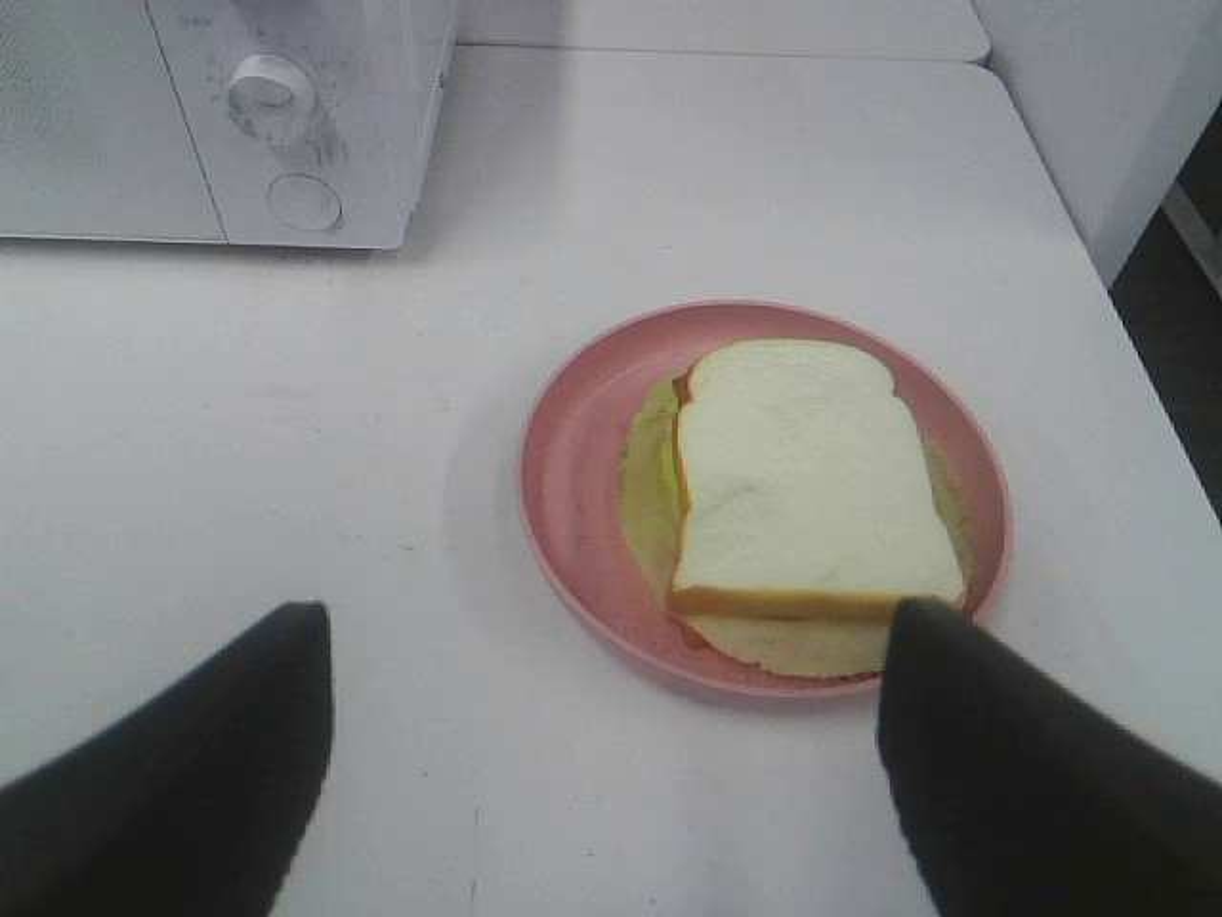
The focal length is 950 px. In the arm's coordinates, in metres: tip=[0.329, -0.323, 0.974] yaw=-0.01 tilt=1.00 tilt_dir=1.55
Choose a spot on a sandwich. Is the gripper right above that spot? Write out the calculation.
Sandwich: at (812, 478)
Going straight down, the gripper lands: below the picture
Gap right in the picture ≈ 0.093 m
Gap up in the picture ≈ 0.164 m
Picture right, in the arm's axes = (cos(yaw), sin(yaw)) = (cos(-0.01), sin(-0.01)) = (1.000, -0.010)
Picture up, in the arm's axes = (-sin(yaw), cos(yaw)) = (0.010, 1.000)
Move = gap right × picture right + gap up × picture up = 0.093 × (1.000, -0.010) + 0.164 × (0.010, 1.000) = (0.095, 0.163) m
Target = tip + move = (0.329, -0.323) + (0.095, 0.163) = (0.424, -0.160) m
Length of the move = √(0.095² + 0.163²) = 0.189 m
Lined up (within 0.02 m)? 0.189 ≥ 0.02, so no
